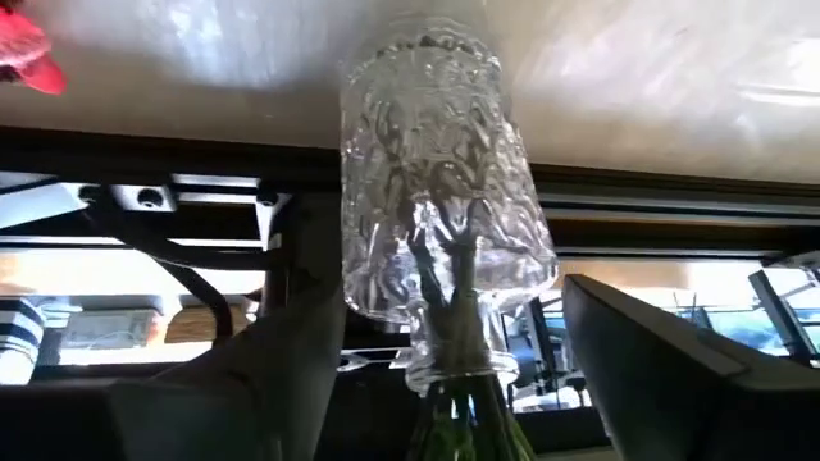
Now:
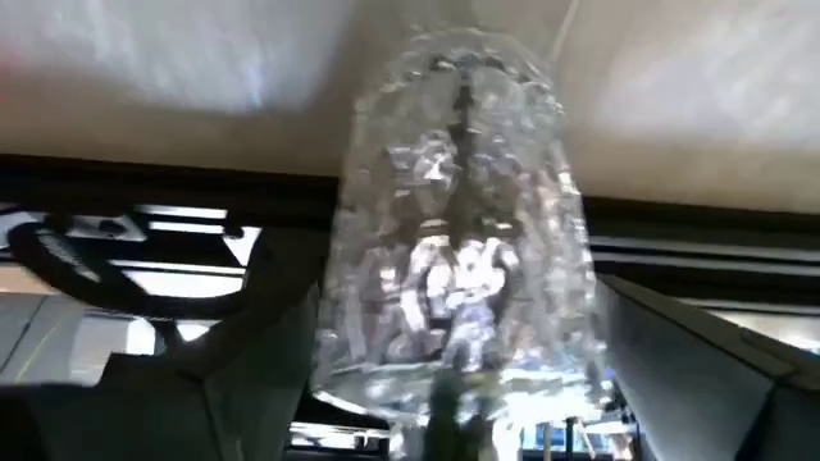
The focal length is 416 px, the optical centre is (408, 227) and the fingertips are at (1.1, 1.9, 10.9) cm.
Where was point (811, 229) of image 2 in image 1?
[695, 188]
